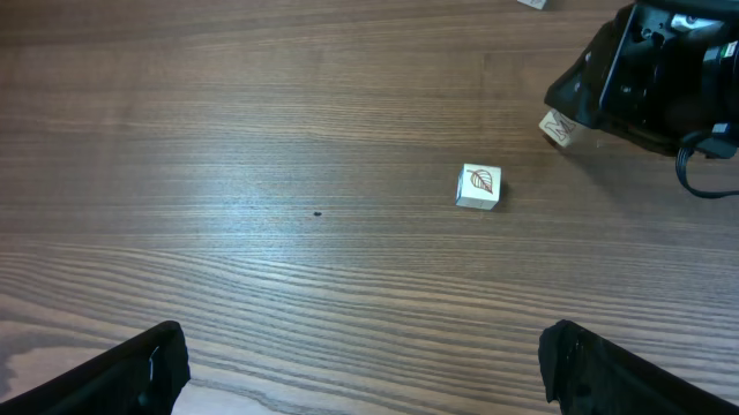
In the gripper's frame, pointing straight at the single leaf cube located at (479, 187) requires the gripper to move down.
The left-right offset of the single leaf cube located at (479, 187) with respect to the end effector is 8.9cm right.
